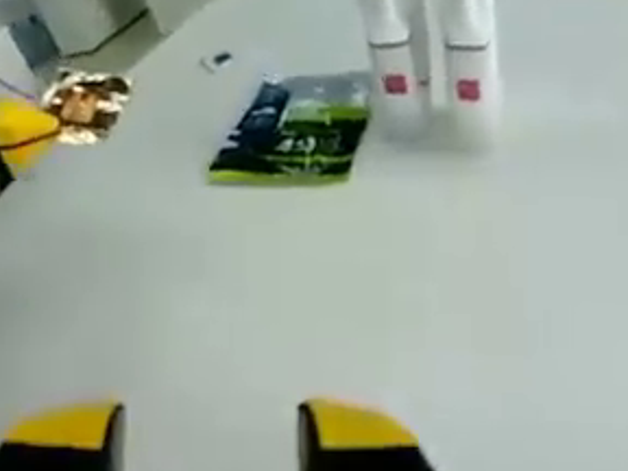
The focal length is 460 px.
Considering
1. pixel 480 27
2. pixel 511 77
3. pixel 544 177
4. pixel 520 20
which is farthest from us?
pixel 520 20

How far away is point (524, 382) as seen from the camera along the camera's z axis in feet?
0.634

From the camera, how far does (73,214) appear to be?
0.363 metres

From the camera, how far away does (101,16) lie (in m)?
3.305

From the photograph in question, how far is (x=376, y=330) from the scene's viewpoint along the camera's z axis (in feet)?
0.760

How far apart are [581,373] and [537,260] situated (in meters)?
0.071

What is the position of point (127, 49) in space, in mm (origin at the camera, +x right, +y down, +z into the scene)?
(-1420, -1481, 3168)

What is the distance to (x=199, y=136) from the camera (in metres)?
0.402

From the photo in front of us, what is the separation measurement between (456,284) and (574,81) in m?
0.241

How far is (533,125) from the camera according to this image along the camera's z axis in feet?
1.031

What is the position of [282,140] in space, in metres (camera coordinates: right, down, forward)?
(-0.024, -0.076, 0.361)

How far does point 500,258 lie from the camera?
244 millimetres

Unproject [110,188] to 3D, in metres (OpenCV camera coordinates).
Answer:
(-0.180, -0.041, 0.375)

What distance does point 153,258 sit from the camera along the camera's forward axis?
301 millimetres

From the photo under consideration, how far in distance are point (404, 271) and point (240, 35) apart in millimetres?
446

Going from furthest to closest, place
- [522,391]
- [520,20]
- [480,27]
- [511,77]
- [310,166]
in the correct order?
[520,20] > [511,77] > [310,166] > [480,27] > [522,391]

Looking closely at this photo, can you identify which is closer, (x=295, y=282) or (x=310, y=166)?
(x=295, y=282)

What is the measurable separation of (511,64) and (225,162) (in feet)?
0.910

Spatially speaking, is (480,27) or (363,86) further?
(363,86)

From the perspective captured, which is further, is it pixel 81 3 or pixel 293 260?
pixel 81 3

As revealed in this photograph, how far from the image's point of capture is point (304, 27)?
53.5 centimetres

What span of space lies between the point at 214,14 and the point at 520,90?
1.737 feet

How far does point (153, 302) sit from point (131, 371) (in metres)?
0.051
